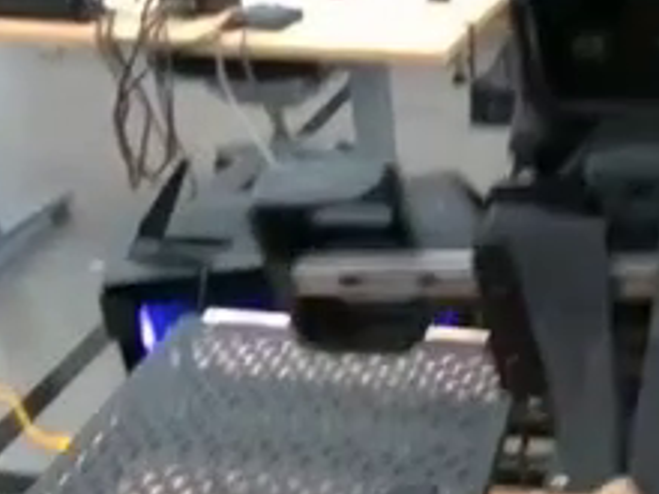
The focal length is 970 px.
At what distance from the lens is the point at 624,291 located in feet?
0.71

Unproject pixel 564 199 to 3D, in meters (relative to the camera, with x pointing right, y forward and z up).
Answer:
(0.055, 0.224, 0.011)

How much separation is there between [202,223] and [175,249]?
0.233 feet

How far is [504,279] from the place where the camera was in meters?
0.21

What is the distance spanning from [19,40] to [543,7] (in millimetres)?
2040

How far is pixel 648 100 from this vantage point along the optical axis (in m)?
0.22

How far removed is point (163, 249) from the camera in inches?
53.82

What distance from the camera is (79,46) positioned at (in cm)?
205.5

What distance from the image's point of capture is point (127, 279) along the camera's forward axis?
1.32m

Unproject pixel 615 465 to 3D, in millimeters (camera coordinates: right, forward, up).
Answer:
(56, 181, -43)

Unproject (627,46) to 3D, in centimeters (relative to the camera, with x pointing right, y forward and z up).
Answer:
(6.4, 20.7, 4.4)

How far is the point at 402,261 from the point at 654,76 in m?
0.07

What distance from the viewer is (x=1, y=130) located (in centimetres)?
387.8

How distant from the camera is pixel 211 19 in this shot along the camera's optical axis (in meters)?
1.97

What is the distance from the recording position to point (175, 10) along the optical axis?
6.618 ft
